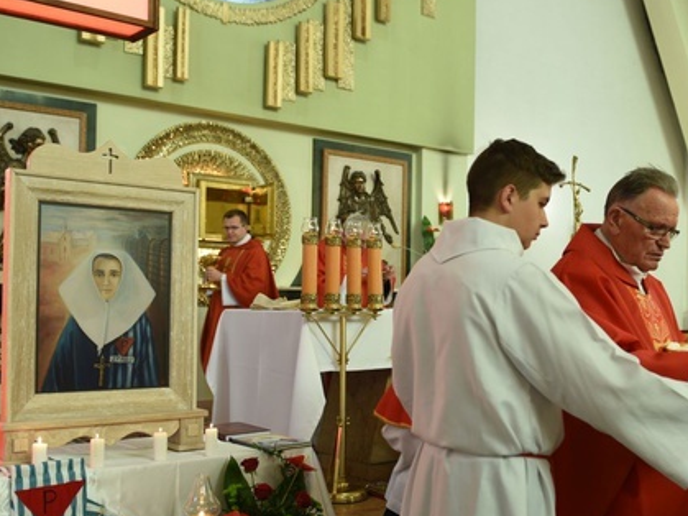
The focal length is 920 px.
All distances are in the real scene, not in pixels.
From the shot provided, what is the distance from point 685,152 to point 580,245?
13595 mm

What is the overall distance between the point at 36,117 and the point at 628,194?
6.66 m

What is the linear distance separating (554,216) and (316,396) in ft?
26.8

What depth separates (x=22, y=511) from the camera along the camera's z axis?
3249 millimetres

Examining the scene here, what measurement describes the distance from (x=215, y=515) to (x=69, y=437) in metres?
0.72

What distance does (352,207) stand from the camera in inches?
407

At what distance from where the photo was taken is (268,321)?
5.80 meters

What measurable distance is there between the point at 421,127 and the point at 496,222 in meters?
8.34

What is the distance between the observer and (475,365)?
2196mm

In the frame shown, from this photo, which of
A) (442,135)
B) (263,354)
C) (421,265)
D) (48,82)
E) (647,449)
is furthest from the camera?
(442,135)

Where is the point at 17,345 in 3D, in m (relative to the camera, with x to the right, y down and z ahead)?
(-1.21, 0.33, 3.56)

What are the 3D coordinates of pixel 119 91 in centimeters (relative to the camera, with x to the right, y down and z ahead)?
(-201, -149, 865)

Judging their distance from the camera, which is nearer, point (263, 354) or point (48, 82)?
point (263, 354)

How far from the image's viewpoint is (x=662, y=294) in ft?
10.8

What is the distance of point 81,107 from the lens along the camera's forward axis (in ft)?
28.4

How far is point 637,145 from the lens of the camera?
14358mm

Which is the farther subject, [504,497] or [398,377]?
[398,377]

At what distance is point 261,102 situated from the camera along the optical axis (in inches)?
373

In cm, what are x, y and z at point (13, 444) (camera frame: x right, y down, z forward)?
(-120, 69, 348)

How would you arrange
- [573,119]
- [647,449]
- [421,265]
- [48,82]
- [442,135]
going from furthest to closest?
[573,119], [442,135], [48,82], [421,265], [647,449]

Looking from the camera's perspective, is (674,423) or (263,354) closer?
(674,423)

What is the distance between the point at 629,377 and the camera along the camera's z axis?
2.11 m

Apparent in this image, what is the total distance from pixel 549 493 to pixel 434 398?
378 millimetres
